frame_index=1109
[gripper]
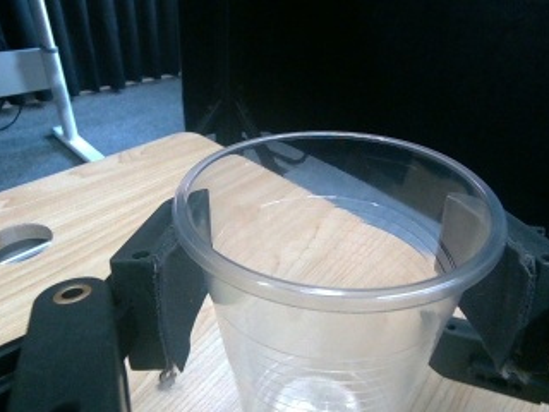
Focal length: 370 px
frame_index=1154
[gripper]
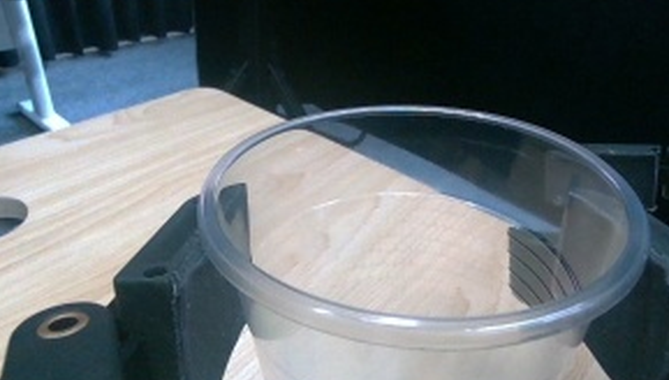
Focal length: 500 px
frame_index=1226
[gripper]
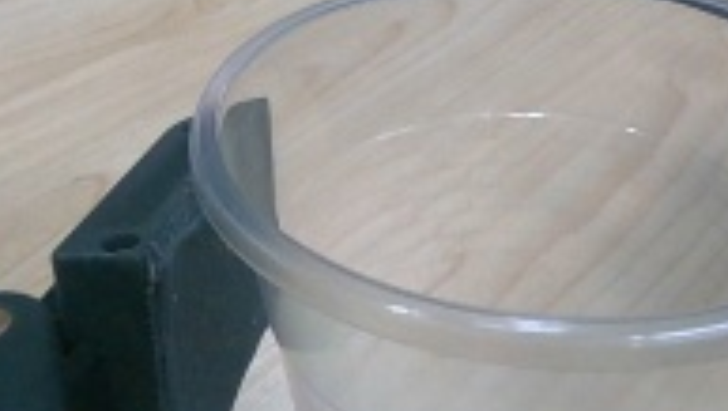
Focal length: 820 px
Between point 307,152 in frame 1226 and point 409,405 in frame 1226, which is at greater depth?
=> Point 307,152 in frame 1226
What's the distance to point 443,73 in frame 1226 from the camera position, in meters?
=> 0.13 meters
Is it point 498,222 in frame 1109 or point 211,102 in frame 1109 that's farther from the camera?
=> Point 211,102 in frame 1109
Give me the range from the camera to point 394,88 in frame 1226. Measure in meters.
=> 0.12 meters
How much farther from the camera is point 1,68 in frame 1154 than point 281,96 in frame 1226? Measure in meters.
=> 1.86 meters
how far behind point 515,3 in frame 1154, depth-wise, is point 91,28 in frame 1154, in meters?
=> 1.08 meters
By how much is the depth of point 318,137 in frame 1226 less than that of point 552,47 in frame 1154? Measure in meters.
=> 0.91 meters
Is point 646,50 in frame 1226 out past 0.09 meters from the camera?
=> Yes
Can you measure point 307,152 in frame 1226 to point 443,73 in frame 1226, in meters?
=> 0.03 meters
